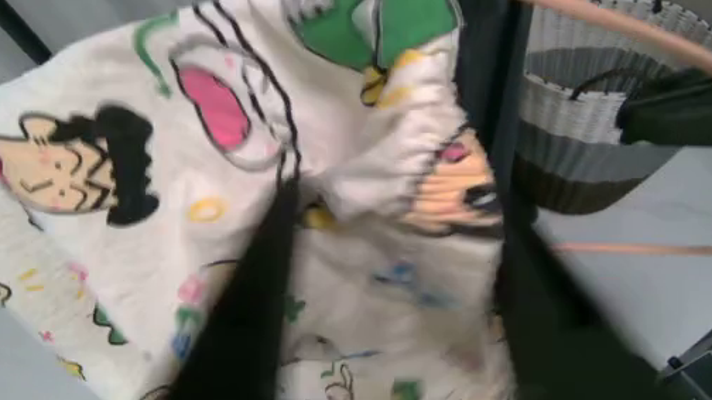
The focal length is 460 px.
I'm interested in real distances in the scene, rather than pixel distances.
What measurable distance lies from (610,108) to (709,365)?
0.615 metres

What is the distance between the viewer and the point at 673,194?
1243 mm

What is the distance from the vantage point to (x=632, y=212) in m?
1.230

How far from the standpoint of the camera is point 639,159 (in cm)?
101.3

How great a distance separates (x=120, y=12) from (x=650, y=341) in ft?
4.779

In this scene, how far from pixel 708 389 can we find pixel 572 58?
1023 millimetres

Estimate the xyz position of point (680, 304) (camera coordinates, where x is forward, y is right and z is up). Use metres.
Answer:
(1.106, 0.777, -0.251)

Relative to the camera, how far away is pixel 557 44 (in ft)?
3.957

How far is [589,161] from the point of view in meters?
1.039

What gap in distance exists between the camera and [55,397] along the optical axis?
1222mm

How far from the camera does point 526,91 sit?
98.0 cm

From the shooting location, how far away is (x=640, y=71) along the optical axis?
1.129 meters

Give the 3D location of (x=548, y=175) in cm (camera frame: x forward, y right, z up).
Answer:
(114.1, 47.6, 5.9)

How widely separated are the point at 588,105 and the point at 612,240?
457mm

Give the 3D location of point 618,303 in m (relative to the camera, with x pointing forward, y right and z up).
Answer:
(1.126, 0.639, -0.252)

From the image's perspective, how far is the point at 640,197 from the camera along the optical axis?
1.249 metres
